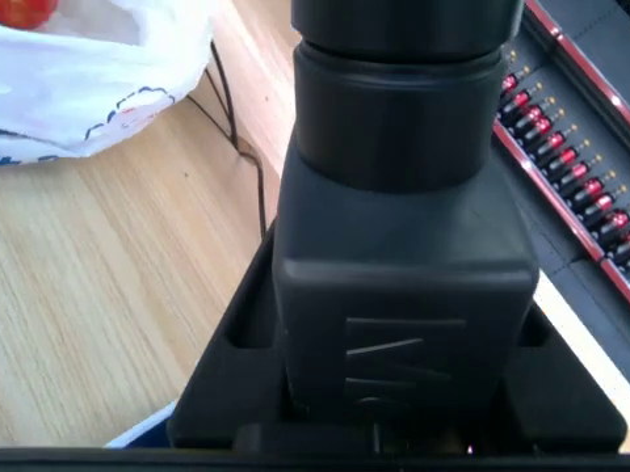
Report the depth value at pixel [575, 236]. Answer in mm.
Answer:
About 1643 mm.
distance camera pixel [442, 228]
Answer in mm.
Answer:
About 62 mm from the camera.
Work out whether pixel [395, 311] or pixel [62, 248] is the more distant one.
Answer:
Pixel [62, 248], I'd say.
For this image, determine the depth of pixel [47, 300]. Answer in mm.
Answer:
Maybe 174 mm.
